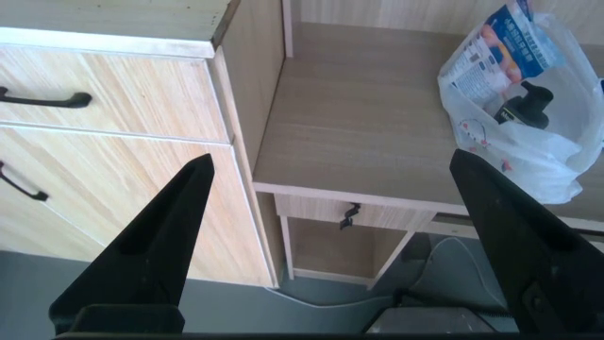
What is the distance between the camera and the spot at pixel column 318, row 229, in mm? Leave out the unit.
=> 1107
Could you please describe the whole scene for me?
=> The view looks down on light wood-grain furniture, with a cabinet with dark handles on the left and a desk-like surface with a small drawer beneath it. A white plastic bag on the right of the surface holds a blue and white printed package and a black item. Two dark gripper fingers reach in from the lower part of the picture, above a grey floor.
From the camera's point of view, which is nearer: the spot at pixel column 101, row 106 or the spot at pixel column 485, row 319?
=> spot at pixel column 101, row 106
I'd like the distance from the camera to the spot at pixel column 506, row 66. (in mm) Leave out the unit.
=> 512
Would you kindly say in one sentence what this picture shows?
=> A gripper with two dark fingers is in front of light wooden furniture, with a filled white plastic bag resting on a surface to the right.
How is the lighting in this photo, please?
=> Brighter at left, dimmer elsewhere.
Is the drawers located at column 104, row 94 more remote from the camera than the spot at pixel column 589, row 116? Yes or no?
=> No
